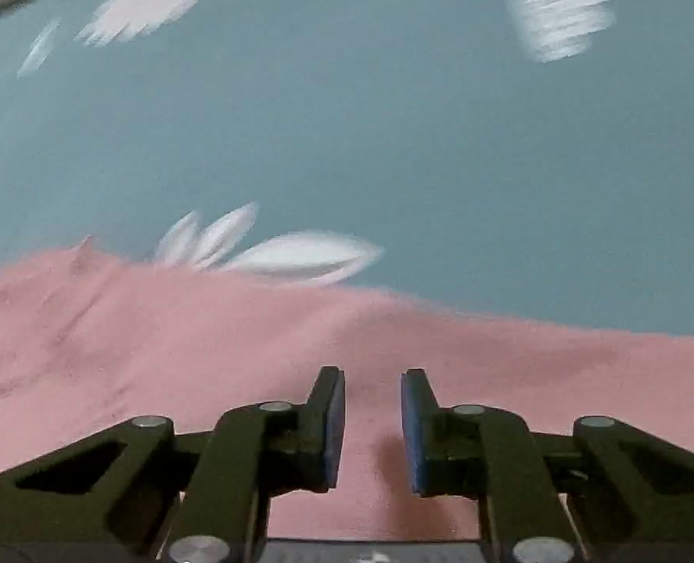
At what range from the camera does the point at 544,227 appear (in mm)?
224

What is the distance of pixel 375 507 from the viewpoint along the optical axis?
6.46 inches

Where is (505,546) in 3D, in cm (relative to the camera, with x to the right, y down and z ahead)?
(1.8, 3.1, 6.0)

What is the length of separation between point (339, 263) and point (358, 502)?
104mm

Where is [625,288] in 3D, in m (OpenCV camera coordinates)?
(0.103, 0.004, 0.199)

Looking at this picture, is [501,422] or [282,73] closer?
[501,422]

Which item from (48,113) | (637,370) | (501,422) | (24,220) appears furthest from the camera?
(48,113)

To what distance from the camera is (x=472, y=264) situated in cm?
22.2

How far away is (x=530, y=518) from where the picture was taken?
65 mm

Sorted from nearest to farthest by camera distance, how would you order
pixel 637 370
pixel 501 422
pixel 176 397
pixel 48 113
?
pixel 501 422
pixel 637 370
pixel 176 397
pixel 48 113

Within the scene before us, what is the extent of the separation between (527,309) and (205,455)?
0.492ft

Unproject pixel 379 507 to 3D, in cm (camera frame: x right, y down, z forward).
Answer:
(0.9, 6.7, 16.4)

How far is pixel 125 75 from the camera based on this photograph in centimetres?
39.9

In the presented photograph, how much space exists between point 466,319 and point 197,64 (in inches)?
10.95

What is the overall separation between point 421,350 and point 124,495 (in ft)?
0.46

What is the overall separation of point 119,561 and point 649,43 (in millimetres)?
338

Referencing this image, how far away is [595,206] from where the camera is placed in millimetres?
224

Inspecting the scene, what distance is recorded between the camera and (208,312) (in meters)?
0.22

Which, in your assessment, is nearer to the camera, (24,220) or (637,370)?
(637,370)

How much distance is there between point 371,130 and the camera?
0.933 feet

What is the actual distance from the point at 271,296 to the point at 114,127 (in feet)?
0.69

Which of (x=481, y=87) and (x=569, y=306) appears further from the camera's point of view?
(x=481, y=87)

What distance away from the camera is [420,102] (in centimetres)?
28.9
